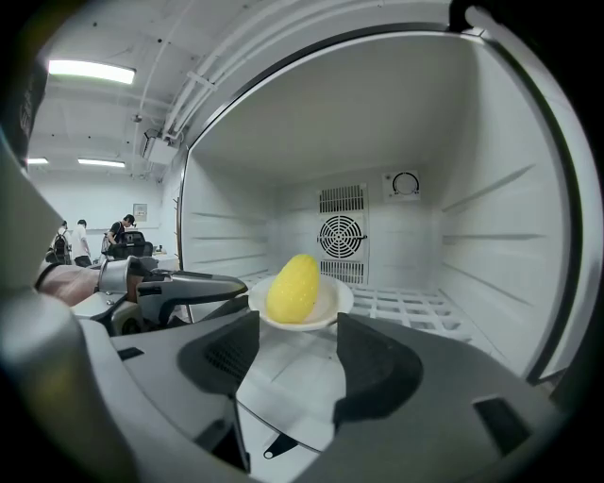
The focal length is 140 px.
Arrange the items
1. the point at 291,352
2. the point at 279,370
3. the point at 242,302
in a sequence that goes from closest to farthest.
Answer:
1. the point at 242,302
2. the point at 279,370
3. the point at 291,352

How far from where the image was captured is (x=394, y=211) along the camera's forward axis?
217 millimetres

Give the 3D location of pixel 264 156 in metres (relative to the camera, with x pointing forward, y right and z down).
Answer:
(0.218, -0.056, -0.147)

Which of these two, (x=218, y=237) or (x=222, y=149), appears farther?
(x=218, y=237)

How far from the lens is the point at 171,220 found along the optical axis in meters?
2.083

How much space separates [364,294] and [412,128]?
235mm

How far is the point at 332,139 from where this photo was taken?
0.171 metres

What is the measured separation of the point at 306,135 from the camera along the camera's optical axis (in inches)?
6.60

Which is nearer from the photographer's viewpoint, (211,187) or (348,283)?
(211,187)

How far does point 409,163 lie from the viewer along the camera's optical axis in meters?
0.190

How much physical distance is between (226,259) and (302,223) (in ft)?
0.569

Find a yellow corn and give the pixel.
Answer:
(294,289)

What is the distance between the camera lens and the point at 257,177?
291 millimetres

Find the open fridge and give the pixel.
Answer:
(492, 235)

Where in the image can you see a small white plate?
(327,307)

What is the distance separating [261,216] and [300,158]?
0.520 feet

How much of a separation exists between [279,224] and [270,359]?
0.303 m

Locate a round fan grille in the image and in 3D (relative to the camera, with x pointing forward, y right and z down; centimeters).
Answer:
(342, 235), at (26.5, 8.5, -1.4)

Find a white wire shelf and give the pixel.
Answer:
(415, 307)

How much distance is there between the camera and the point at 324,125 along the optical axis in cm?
14.7

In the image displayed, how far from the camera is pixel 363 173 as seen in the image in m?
0.238

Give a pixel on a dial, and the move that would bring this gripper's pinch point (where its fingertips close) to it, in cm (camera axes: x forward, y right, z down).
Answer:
(405, 183), offset (9.6, 19.3, -15.5)

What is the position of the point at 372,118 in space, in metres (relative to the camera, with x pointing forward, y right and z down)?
(0.123, 0.086, -0.143)
